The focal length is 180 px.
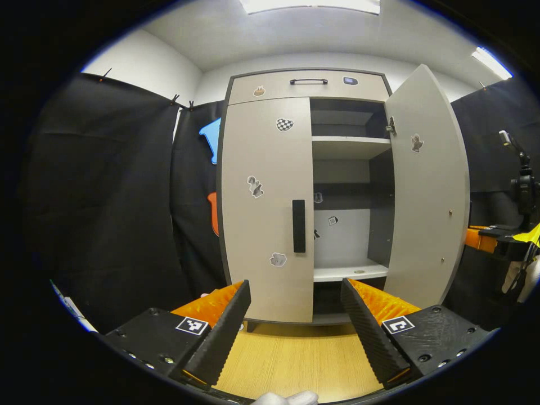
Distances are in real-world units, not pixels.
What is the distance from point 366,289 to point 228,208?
419 millimetres

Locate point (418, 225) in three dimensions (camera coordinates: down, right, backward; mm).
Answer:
(55, 307, -280)

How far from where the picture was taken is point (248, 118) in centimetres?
46.0

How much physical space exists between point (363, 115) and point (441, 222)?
0.51m

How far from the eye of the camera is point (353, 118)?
55.9 centimetres

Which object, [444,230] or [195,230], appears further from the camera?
[195,230]

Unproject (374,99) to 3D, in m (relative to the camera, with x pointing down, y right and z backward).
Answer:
(-0.351, 0.288, -0.380)

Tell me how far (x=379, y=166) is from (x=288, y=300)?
0.59 metres

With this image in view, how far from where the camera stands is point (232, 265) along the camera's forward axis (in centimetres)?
49.6

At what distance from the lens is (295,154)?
1.439 feet

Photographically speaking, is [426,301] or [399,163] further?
[399,163]

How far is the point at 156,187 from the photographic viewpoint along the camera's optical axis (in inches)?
33.66

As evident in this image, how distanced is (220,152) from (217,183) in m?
0.10

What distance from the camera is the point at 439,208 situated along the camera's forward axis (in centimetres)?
20.9

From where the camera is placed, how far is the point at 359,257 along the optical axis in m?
0.68

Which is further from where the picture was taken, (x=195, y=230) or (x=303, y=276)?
(x=195, y=230)

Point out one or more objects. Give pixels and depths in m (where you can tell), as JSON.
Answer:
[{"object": "floor", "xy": [295, 359]}, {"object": "shelves", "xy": [349, 147], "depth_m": 0.483}, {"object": "dark vertical handle", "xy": [299, 226], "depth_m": 0.418}, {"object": "top drawer", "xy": [308, 87], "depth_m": 0.424}]

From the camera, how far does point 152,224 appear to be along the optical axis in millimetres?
817
